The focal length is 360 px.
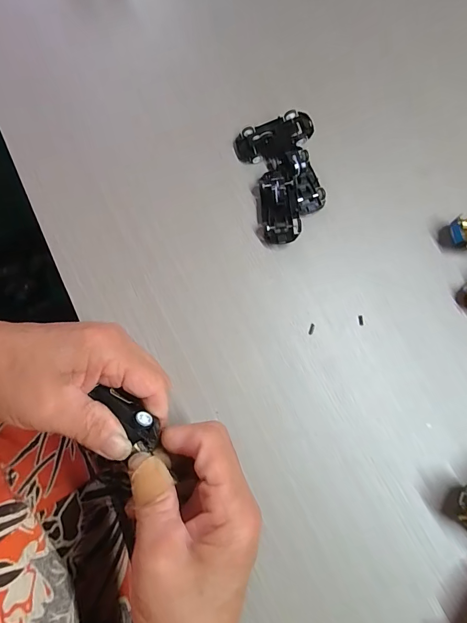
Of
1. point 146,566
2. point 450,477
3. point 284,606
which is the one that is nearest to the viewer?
point 146,566

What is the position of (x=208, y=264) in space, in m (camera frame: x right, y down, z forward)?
(-0.021, -0.039, 0.283)

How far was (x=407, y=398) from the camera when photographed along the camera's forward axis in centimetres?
28.2

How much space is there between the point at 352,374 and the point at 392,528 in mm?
104

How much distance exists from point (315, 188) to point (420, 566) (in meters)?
0.28

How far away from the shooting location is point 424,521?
0.27 m

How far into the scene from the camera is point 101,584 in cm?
25.6

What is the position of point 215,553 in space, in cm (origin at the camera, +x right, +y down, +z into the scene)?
(-0.9, 11.1, 17.1)

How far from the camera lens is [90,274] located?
269 mm

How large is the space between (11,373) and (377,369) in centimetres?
24.6

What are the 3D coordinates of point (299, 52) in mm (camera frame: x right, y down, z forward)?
(166, -670, 897)

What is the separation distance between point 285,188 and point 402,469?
22.6 cm

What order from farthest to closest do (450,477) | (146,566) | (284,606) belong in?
1. (450,477)
2. (284,606)
3. (146,566)

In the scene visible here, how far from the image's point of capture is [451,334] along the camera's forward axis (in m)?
0.30

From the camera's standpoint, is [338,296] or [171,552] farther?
[338,296]

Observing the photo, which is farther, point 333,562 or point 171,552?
point 333,562

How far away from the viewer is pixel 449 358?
0.29 m

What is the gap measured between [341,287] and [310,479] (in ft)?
0.48

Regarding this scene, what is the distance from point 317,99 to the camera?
0.99 meters

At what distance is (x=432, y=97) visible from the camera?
934 millimetres

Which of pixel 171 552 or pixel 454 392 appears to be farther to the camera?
pixel 454 392

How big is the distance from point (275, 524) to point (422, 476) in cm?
11.1

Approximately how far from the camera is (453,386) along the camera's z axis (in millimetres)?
290
